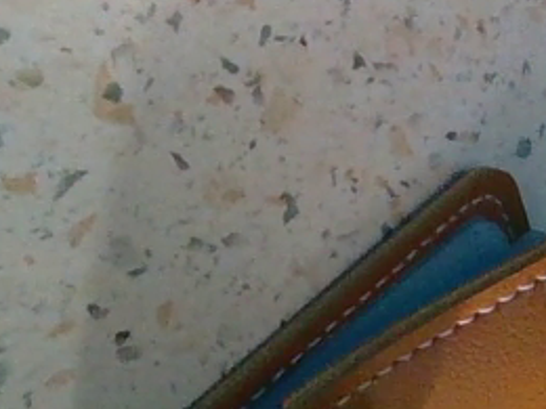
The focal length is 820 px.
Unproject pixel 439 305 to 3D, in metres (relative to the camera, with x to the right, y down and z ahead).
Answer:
(0.020, 0.012, 0.095)

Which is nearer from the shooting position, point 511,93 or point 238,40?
point 238,40

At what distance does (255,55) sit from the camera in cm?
9.2

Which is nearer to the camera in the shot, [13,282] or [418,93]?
[13,282]

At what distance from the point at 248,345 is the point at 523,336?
0.03m

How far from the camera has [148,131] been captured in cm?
8.5

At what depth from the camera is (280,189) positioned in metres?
0.10

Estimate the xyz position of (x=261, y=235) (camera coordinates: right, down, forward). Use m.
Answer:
(-0.001, 0.004, 0.095)

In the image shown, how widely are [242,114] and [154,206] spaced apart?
0.047 feet

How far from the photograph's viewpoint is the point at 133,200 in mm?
85

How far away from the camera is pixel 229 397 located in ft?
0.30

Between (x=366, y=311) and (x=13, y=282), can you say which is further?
(x=366, y=311)

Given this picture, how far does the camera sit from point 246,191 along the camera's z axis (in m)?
0.09

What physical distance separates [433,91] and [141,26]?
0.144 ft

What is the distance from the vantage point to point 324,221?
0.331ft

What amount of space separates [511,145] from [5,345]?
0.253 feet

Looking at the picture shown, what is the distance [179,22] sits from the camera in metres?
0.09

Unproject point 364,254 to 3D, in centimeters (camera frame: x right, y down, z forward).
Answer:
(1.2, 0.6, 10.5)

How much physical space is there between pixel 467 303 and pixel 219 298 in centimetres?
2.9

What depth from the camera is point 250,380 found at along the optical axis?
9.4 cm
